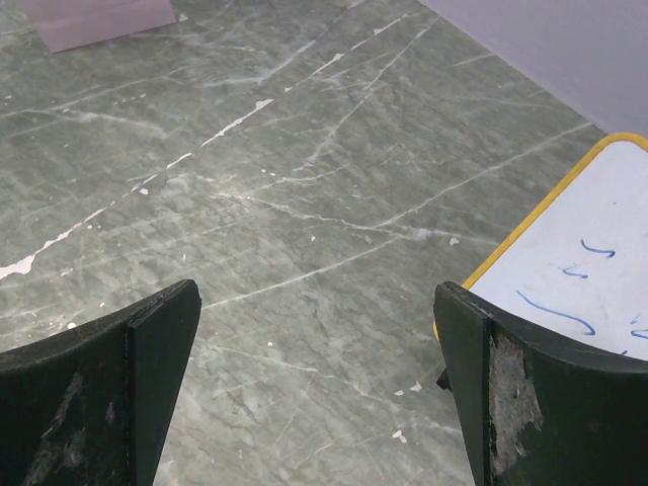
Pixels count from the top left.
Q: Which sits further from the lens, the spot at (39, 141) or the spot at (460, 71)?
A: spot at (460, 71)
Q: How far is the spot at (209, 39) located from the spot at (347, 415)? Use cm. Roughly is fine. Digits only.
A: 46
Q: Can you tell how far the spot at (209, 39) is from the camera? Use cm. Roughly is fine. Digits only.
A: 49
